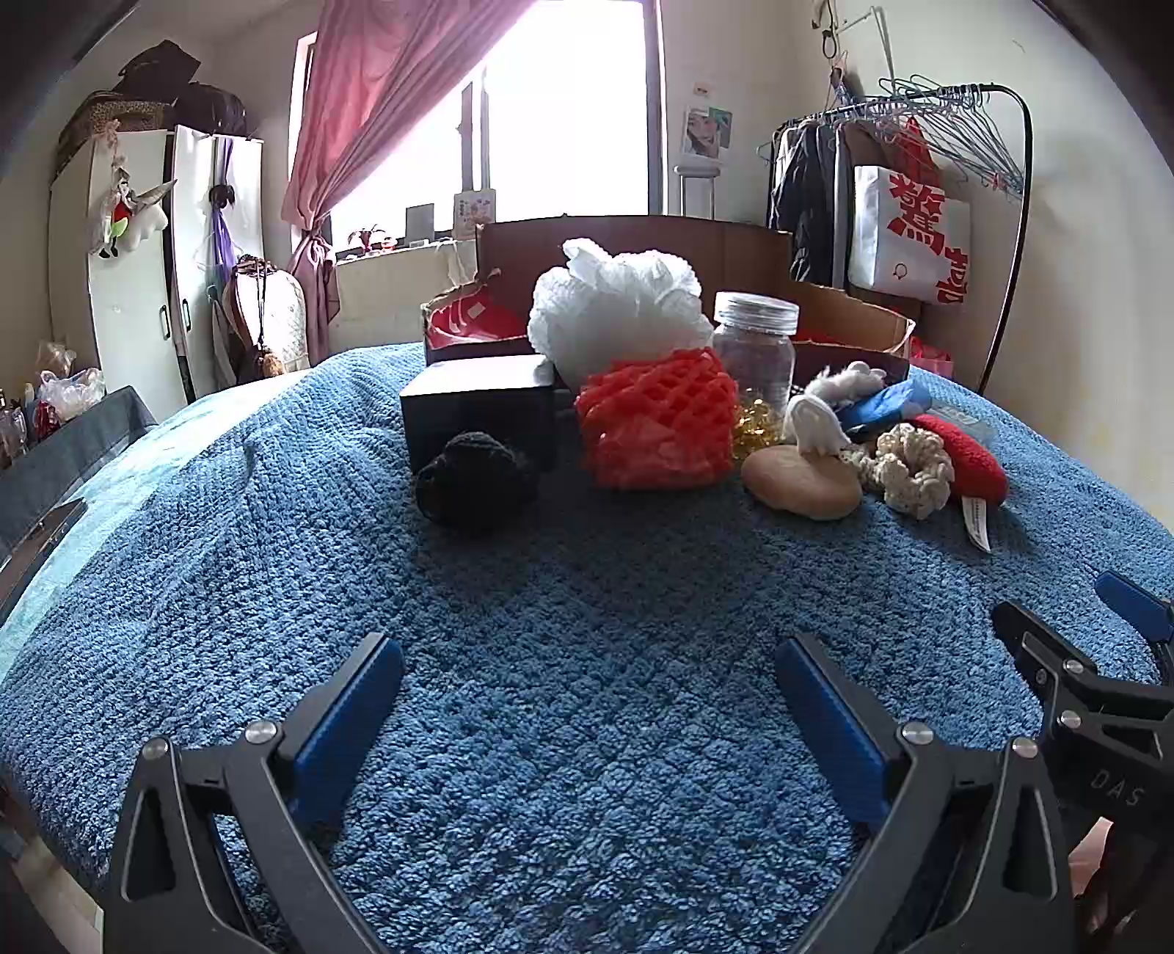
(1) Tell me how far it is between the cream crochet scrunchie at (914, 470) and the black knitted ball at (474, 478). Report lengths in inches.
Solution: 7.2
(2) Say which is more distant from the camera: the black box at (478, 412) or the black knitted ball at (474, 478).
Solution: black box
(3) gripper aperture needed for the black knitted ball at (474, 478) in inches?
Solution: 1.4
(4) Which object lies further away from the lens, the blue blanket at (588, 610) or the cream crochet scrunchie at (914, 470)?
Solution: cream crochet scrunchie
